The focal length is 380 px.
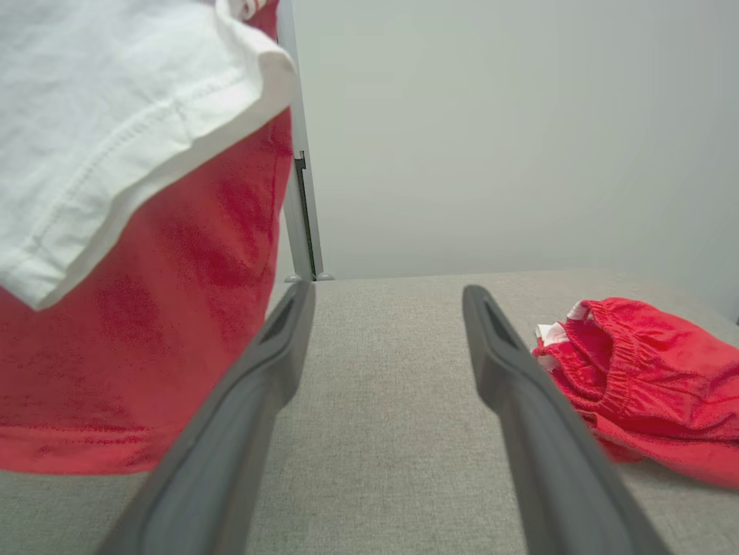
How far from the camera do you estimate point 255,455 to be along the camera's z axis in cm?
6.9

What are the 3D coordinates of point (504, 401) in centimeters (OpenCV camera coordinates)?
(2.8, 2.6, 7.7)

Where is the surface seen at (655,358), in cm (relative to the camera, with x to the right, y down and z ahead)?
(18.8, 5.4, 23.4)

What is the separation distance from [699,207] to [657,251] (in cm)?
11.0

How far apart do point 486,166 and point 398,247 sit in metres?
0.23

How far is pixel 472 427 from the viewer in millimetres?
271

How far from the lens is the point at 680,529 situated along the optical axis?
0.20 meters

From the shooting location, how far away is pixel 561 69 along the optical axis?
2.024 ft

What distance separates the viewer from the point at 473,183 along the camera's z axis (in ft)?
2.34

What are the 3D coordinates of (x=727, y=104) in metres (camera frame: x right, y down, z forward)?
(0.637, -0.308, 0.604)

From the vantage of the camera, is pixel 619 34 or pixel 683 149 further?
pixel 683 149

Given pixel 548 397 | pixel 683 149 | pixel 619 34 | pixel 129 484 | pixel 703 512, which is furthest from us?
pixel 683 149

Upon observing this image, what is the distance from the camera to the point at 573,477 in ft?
0.19

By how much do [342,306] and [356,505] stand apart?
0.24 metres

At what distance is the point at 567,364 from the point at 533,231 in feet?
1.70

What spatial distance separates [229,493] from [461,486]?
0.712 feet

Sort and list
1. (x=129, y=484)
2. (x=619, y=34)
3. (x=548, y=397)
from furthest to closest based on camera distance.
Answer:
(x=619, y=34)
(x=129, y=484)
(x=548, y=397)

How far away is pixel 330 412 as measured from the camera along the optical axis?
0.29 m

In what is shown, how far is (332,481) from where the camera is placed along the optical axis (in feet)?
0.81

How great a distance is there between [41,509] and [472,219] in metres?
0.70

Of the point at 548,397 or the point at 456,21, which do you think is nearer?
the point at 548,397

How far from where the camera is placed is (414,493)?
23.4cm

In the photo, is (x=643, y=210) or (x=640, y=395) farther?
(x=643, y=210)
